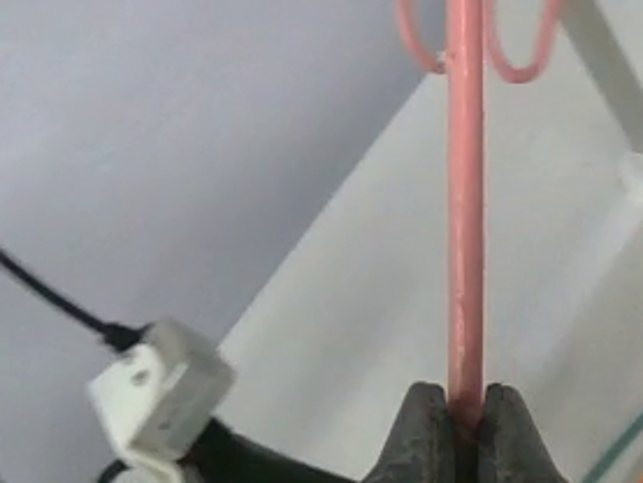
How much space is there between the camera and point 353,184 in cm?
88.9

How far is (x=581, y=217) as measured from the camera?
678 millimetres

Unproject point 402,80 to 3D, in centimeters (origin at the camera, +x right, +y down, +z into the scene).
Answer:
(8.5, -16.0, 100.7)

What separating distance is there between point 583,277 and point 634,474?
152mm

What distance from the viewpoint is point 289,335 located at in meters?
0.81

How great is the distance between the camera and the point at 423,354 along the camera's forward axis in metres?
0.70

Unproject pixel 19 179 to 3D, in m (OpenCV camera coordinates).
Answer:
(-0.233, -0.047, 0.843)

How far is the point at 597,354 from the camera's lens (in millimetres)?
596

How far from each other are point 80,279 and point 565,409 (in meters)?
0.46

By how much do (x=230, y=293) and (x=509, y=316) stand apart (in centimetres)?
36.1

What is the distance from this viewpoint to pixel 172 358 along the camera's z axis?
38.5 cm

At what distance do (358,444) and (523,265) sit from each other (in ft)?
0.55

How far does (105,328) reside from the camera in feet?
1.40

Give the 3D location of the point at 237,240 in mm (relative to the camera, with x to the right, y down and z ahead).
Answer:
(-73, 0, 953)

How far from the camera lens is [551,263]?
669 mm

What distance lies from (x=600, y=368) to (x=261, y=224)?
443 millimetres

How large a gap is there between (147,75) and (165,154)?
0.07m

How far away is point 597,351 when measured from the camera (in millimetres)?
598
